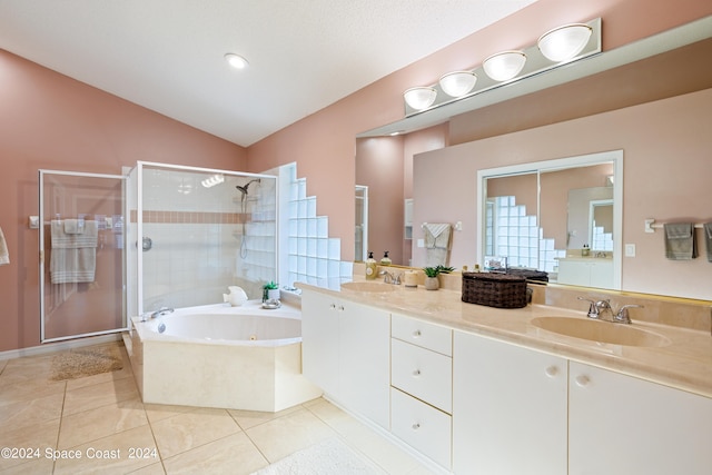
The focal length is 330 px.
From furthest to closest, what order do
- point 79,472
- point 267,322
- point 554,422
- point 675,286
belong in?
point 267,322 → point 79,472 → point 675,286 → point 554,422

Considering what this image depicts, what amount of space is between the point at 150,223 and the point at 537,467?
3435 mm

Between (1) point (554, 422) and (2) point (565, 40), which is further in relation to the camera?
(2) point (565, 40)

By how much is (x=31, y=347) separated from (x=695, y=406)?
15.8 feet

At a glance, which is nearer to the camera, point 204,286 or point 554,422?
point 554,422

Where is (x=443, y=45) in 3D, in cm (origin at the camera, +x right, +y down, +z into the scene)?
(55, -122, 210)

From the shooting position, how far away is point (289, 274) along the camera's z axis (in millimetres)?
3744

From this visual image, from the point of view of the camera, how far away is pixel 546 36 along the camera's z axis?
1.57 m

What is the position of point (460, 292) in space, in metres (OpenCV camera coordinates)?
(0.63, 0.33, 2.02)

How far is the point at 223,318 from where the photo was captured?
3209 millimetres

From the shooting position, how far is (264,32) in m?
2.25

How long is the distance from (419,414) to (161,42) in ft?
10.2

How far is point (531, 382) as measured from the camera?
115cm

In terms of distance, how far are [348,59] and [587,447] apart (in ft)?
8.12

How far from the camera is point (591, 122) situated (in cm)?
152

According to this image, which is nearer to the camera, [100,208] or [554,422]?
[554,422]

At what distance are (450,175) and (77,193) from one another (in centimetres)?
374

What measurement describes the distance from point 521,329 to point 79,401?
9.85 ft

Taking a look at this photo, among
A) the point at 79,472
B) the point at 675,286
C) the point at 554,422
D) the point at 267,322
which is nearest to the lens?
the point at 554,422

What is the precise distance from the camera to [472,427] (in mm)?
1336

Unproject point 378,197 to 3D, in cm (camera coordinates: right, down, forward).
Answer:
(18, -31, 260)

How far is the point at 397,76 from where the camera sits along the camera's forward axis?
2.42 m

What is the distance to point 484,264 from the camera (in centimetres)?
192
